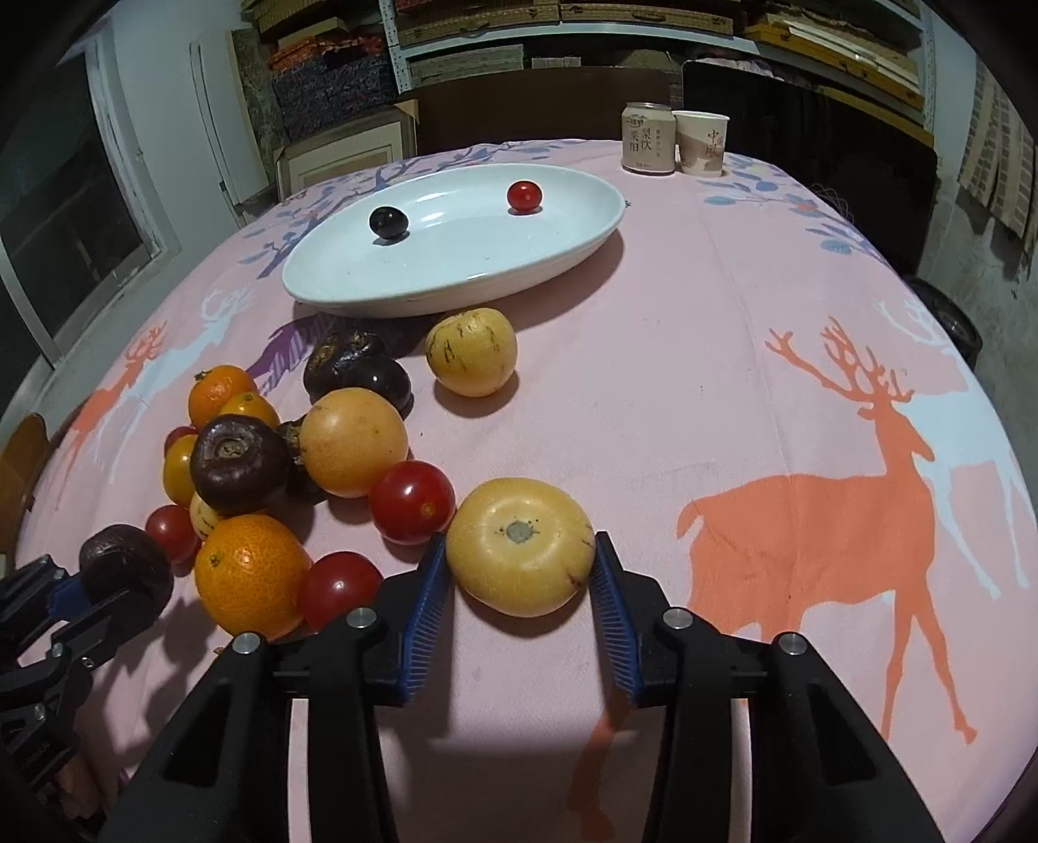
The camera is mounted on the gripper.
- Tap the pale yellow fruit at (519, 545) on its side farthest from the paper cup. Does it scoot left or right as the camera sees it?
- Right
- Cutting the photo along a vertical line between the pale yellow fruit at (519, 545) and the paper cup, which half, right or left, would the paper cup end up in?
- Right
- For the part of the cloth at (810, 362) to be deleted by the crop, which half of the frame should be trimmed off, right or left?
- Right
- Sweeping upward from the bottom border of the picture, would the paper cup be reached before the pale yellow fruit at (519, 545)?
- No
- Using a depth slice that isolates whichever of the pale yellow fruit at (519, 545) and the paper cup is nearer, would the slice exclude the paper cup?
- Yes
